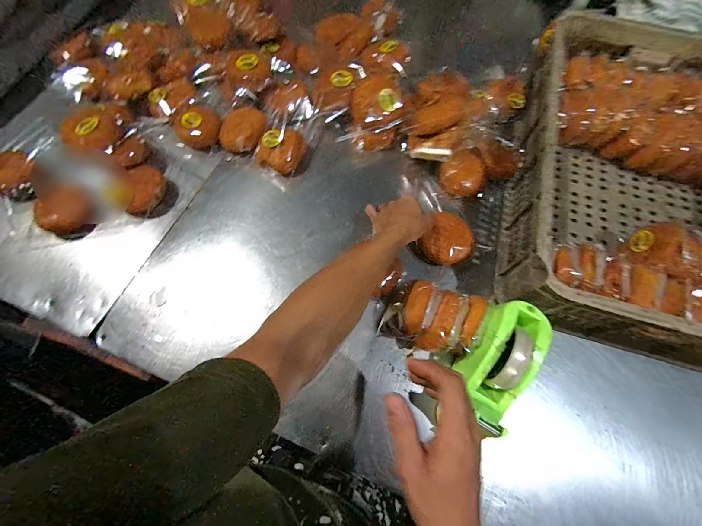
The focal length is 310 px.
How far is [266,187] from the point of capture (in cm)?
59.7

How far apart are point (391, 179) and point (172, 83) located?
0.510m

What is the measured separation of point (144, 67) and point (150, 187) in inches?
10.82

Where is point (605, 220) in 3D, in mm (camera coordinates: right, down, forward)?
(498, -82, 597)

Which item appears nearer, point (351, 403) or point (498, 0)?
point (351, 403)

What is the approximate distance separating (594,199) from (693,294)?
9.60 inches

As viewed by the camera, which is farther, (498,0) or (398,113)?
(498,0)

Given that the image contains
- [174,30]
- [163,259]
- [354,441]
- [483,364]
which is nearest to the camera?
[483,364]

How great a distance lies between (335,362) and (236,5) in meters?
0.801

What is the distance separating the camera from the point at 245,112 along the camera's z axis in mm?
620

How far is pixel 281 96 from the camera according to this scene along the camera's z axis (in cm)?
62.9

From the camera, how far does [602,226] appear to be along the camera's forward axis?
1.940 ft

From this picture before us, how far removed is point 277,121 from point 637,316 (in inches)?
26.25

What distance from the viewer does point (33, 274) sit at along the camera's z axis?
20.79 inches

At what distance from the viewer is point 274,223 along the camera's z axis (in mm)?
573

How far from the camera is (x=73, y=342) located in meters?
0.494

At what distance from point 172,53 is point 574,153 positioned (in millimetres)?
873

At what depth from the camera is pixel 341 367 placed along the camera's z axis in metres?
0.490

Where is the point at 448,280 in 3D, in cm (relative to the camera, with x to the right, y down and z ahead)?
(17.2, 3.1, 53.9)

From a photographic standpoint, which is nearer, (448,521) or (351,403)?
(448,521)

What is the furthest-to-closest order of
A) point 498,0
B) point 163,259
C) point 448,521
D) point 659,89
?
1. point 498,0
2. point 659,89
3. point 163,259
4. point 448,521

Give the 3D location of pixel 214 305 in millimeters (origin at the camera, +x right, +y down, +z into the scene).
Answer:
(-230, 72, 514)

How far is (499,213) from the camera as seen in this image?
23.17 inches
